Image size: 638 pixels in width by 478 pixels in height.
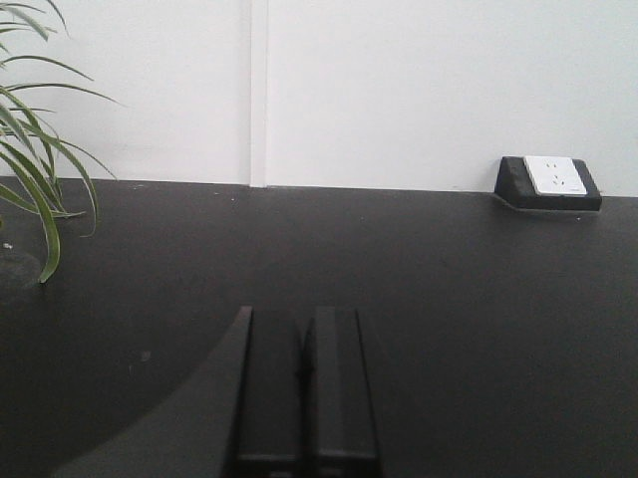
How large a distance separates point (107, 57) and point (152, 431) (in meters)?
0.791

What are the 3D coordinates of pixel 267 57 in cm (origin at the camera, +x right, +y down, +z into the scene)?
(-6.3, -25.3, 77.6)

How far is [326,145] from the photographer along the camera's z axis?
0.836m

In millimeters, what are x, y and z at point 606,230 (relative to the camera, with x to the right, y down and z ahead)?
(437, 17, 733)

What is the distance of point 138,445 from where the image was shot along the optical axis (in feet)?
0.220

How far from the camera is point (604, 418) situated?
354 mm

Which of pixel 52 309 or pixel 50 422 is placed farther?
pixel 52 309

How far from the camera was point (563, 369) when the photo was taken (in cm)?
40.7

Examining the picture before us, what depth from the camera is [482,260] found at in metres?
0.609

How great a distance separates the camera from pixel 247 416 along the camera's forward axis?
0.272ft

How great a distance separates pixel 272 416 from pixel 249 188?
2.460 feet

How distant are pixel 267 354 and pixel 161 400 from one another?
0.929 ft

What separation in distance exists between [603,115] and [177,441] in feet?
3.186

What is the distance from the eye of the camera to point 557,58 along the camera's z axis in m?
0.818

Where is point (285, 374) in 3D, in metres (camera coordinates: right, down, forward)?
(-0.004, 0.030, 0.094)

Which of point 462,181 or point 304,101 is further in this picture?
point 462,181

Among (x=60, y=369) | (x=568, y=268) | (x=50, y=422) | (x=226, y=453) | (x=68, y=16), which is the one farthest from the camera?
(x=68, y=16)

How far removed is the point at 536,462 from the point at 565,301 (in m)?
0.250

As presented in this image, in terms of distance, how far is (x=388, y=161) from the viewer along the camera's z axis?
85.6 cm

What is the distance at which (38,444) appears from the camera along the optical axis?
306 millimetres

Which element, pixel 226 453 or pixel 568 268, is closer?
pixel 226 453

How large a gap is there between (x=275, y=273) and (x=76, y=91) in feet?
1.541

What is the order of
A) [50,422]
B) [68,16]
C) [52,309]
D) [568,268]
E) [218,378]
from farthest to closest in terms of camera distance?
[68,16], [568,268], [52,309], [50,422], [218,378]
